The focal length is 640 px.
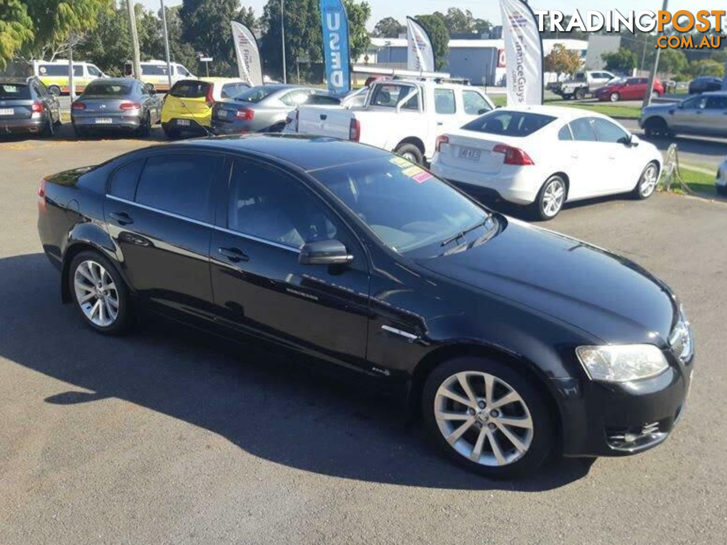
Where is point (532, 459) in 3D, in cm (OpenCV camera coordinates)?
(84, 93, 321)

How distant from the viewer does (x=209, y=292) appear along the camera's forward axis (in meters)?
4.13

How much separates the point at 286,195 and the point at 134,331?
1795mm

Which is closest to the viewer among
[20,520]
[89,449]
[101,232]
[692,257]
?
[20,520]

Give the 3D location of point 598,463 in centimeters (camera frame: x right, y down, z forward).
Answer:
(127, 103, 347)

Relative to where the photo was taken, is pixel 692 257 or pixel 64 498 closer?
pixel 64 498

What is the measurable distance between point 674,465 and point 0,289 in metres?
5.48

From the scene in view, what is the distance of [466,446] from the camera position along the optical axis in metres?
3.38

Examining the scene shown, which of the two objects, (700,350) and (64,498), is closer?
(64,498)

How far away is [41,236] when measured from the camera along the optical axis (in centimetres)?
525

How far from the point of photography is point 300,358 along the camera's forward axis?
3.85m

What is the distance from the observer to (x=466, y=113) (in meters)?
12.2

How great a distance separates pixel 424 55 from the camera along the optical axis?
23.0 metres

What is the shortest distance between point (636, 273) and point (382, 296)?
66.6 inches

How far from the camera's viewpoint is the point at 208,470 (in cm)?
331

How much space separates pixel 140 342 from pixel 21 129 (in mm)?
12846

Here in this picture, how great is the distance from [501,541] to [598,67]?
78716 millimetres

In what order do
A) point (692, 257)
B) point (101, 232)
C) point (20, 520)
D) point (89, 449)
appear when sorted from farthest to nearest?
point (692, 257)
point (101, 232)
point (89, 449)
point (20, 520)

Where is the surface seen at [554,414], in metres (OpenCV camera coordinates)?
(0.93, 0.70, 3.15)

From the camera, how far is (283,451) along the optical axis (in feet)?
11.4

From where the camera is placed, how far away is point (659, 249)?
7.79 metres

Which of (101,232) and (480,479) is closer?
(480,479)

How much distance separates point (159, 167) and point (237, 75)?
57.3 meters
